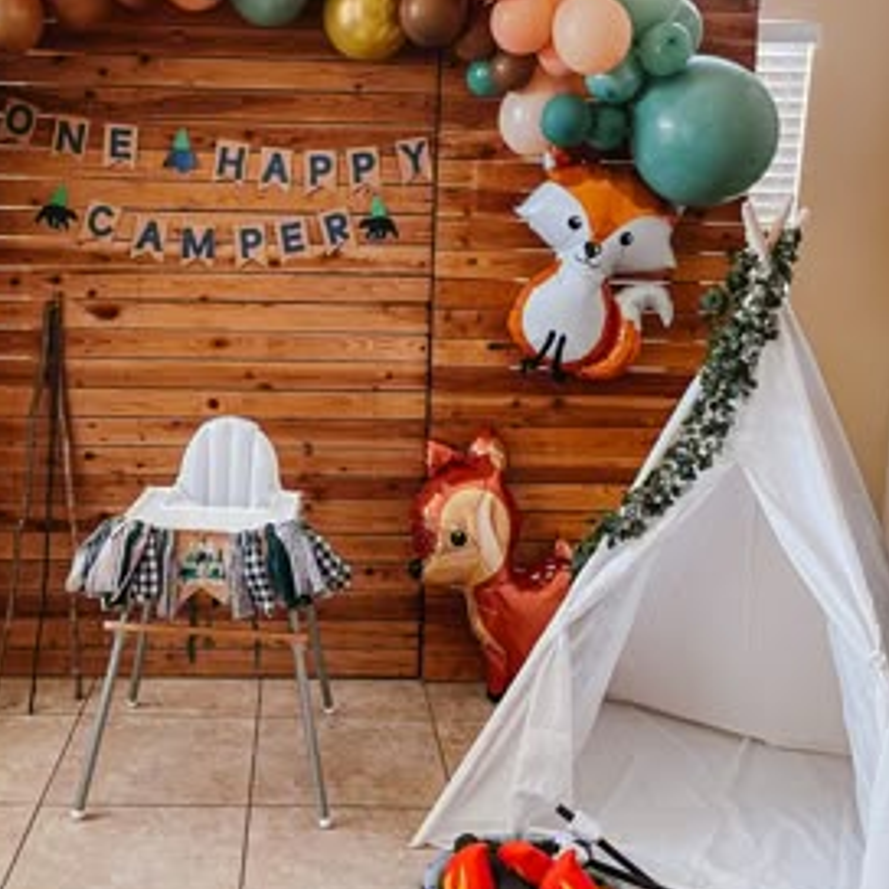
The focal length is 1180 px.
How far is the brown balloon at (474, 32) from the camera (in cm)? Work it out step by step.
Edges: (474, 9), (474, 61)
Actual size ≈ 14.2 cm
Size in pixels = 61 − 9 = 52 px
Distance = focal length × actual size / size in pixels = 1180 × 14.2 / 52 = 322.2 cm
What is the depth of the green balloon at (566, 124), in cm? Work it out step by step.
Edges: (566, 92), (566, 150)
Actual size ≈ 15.5 cm
Size in pixels = 150 − 92 = 58 px
Distance = focal length × actual size / size in pixels = 1180 × 15.5 / 58 = 315.3 cm
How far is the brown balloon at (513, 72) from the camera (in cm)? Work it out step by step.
Edges: (491, 66), (537, 66)
Actual size ≈ 12.7 cm
Size in pixels = 537 − 491 = 46 px
Distance = focal length × actual size / size in pixels = 1180 × 12.7 / 46 = 325.8 cm
